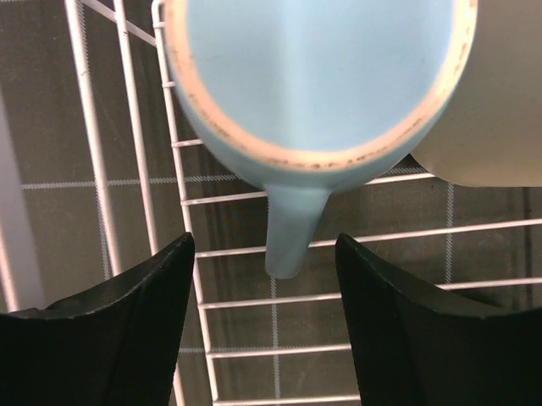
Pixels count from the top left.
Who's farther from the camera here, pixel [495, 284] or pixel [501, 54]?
Out of pixel [495, 284] and pixel [501, 54], the one further from the camera is pixel [495, 284].
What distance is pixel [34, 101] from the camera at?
From the viewpoint of this photo, pixel [34, 101] is 19.6 centimetres away.
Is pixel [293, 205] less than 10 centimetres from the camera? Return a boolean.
true
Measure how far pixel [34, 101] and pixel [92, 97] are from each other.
The straight-line distance between pixel [34, 101] and pixel [92, 97] is 3.6 centimetres.
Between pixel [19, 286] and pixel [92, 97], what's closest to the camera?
Looking at pixel [19, 286] and pixel [92, 97], what sits nearer the lens is pixel [19, 286].
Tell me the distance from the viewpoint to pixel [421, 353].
The camera is separated from pixel [421, 353] by 6.8 centimetres.
